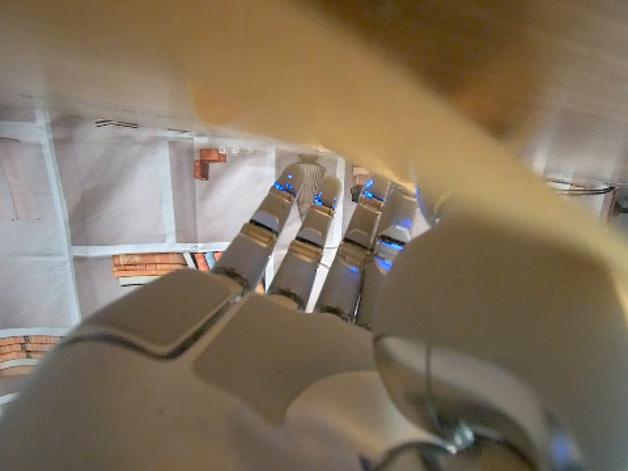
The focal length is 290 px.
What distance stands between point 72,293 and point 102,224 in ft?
0.451

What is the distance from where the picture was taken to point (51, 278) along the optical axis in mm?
560

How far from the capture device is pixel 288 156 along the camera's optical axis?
0.586m

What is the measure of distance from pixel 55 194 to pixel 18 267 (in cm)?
14.1

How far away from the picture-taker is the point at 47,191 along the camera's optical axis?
20.93 inches

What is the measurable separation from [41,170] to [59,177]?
26 millimetres

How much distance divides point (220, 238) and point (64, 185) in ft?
0.871

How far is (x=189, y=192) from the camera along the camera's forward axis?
0.569 m

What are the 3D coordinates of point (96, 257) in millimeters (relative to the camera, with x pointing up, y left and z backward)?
(-38, 401, -565)

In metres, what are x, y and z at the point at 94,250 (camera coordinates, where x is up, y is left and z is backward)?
(-0.026, 0.401, -0.562)

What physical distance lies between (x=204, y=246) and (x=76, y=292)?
0.240m

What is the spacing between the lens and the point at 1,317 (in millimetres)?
560

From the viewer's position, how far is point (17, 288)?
55.5 cm

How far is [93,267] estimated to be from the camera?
0.568 meters

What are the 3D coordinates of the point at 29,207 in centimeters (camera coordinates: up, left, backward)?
(4.4, 48.5, -53.2)

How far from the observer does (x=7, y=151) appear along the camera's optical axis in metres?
0.510

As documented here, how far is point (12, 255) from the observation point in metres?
0.542

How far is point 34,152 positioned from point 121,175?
126 mm
